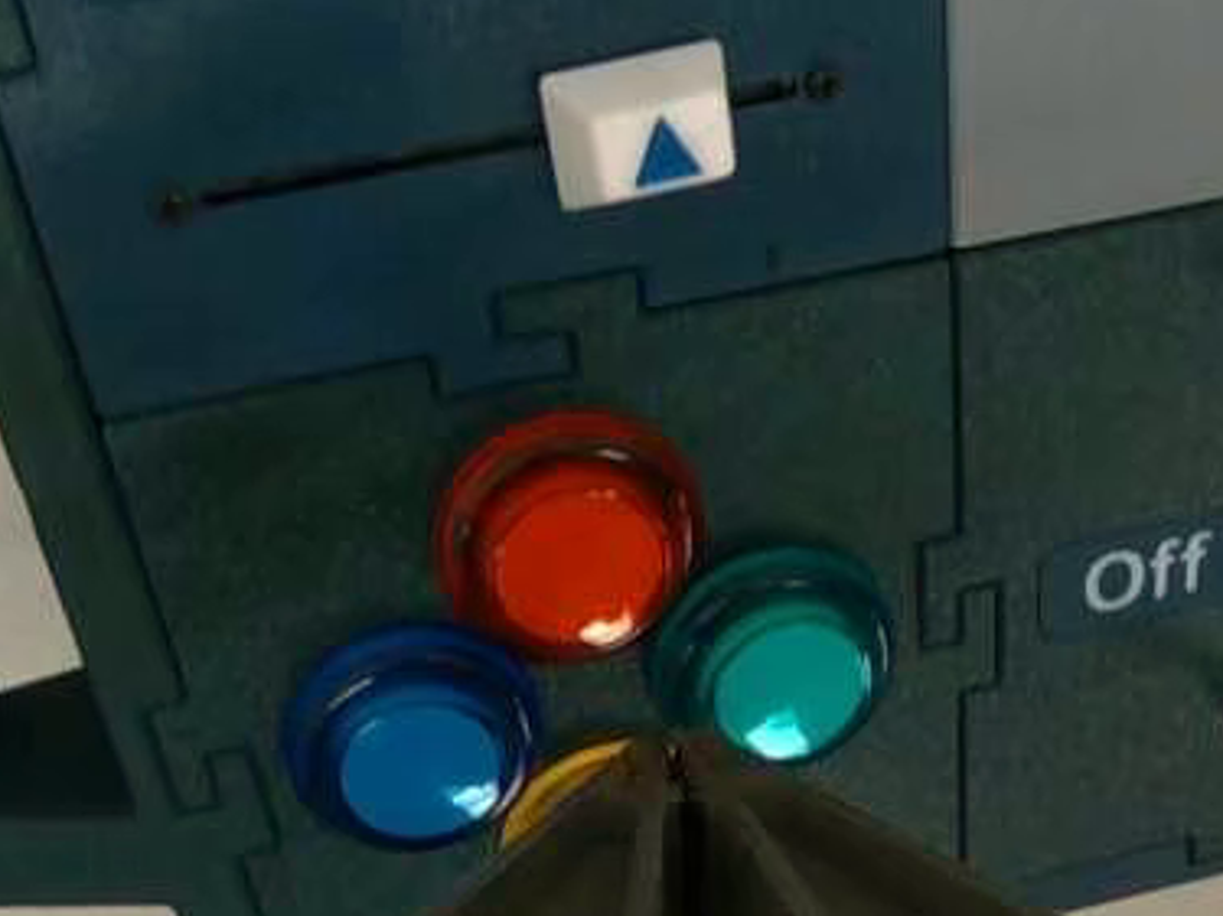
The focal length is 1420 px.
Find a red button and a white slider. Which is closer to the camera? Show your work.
Red button: at (572, 532), depth ≈ 16.1 cm
White slider: at (640, 125), depth ≈ 13.5 cm
Compare the depths: 13.5 < 16.1
Closer to the camera: white slider
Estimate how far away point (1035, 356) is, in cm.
17.1
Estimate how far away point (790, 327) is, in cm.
16.4
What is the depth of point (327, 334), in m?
0.154
